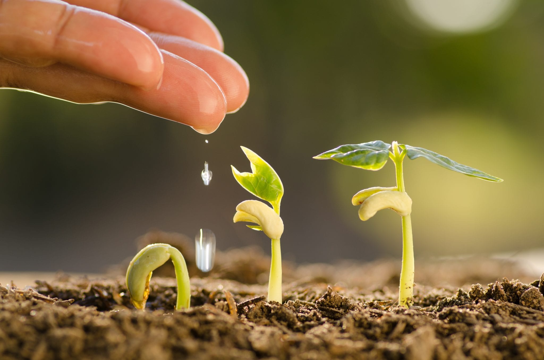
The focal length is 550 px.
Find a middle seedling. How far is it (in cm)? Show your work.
Pixel: (263, 212)
Edge pixels: (252, 151), (279, 301)
Apparent size = sqrt((279 - 252)**2 + (301 - 151)**2) = 152 px
True size ~ 5.6 cm
Distance = focal length * true size / apparent size = 550 * 5.6 / 152 = 20.3 cm
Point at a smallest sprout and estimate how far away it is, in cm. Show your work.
Pixel: (146, 270)
Edge pixels: (127, 272), (188, 276)
Apparent size = sqrt((188 - 127)**2 + (276 - 272)**2) = 61 px
True size ~ 2.1 cm
Distance = focal length * true size / apparent size = 550 * 2.1 / 61 = 18.9 cm
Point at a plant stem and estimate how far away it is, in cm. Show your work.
Pixel: (407, 238)
Edge pixels: (395, 141), (408, 306)
Apparent size = sqrt((408 - 395)**2 + (306 - 141)**2) = 166 px
True size ~ 6.0 cm
Distance = focal length * true size / apparent size = 550 * 6.0 / 166 = 19.9 cm
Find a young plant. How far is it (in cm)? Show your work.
Pixel: (394, 194)
Edge pixels: (377, 140), (412, 303)
Apparent size = sqrt((412 - 377)**2 + (303 - 140)**2) = 167 px
True size ~ 5.7 cm
Distance = focal length * true size / apparent size = 550 * 5.7 / 167 = 18.8 cm
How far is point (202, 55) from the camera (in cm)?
24.2
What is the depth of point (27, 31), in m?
0.18
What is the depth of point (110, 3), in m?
0.28
